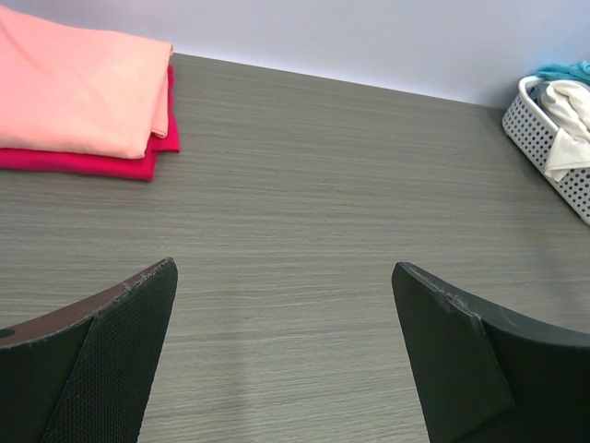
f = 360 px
The basket at pixel (544, 129) sits 65cm from the camera.
Point (220, 317) is at a depth of 37cm.
Looking through the camera, point (137, 394) is about 11cm away.
